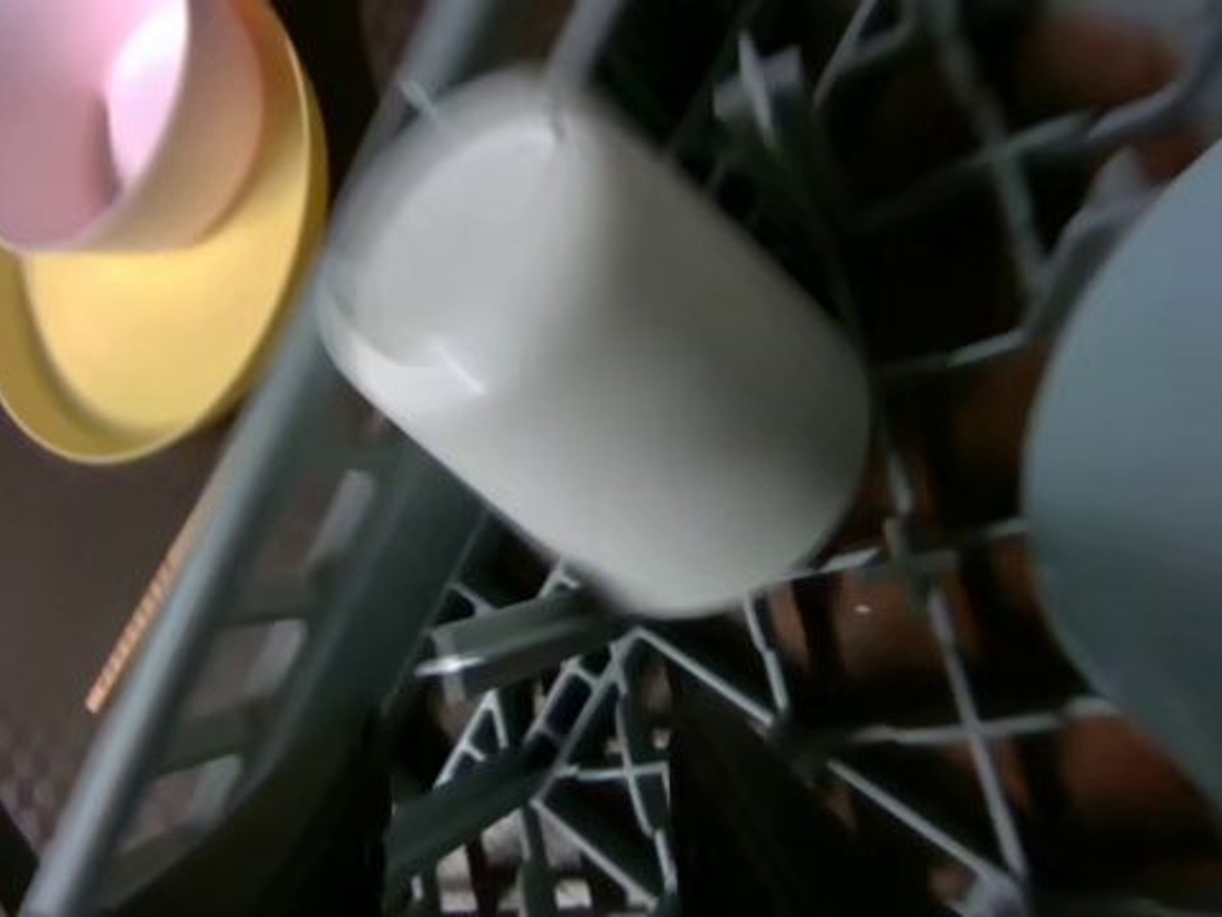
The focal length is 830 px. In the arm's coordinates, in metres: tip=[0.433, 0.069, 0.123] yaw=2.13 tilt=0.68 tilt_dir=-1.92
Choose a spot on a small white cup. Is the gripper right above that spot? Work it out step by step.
Small white cup: pixel (574, 329)
Spot straight below the gripper: (730, 638)
Offset right in the picture ≈ -0.001 m
Offset up in the picture ≈ 0.054 m
Picture right, in the arm's axes = (cos(yaw), sin(yaw)) = (cos(2.13), sin(2.13)) = (-0.531, 0.848)
Picture up, in the arm's axes = (-sin(yaw), cos(yaw)) = (-0.848, -0.531)
Move = offset right × picture right + offset up × picture up = -0.001 × (-0.531, 0.848) + 0.054 × (-0.848, -0.531) = (-0.045, -0.030) m
Goal = tip + move = (0.433, 0.069) + (-0.045, -0.030) = (0.388, 0.039) m
Length of the move = √((-0.045)² + (-0.030)²) = 0.054 m
Lined up (within 0.02 m)? 0.054 ≥ 0.02, so no
